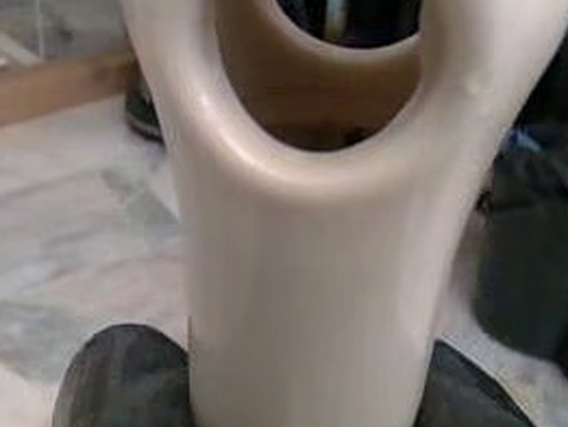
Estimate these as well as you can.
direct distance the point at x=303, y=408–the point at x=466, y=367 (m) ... 0.032
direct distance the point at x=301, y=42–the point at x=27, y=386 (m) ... 1.149
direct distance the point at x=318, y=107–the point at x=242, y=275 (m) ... 0.015
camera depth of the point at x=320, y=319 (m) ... 0.066
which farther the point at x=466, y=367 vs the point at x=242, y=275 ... point at x=466, y=367
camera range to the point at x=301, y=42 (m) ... 0.071
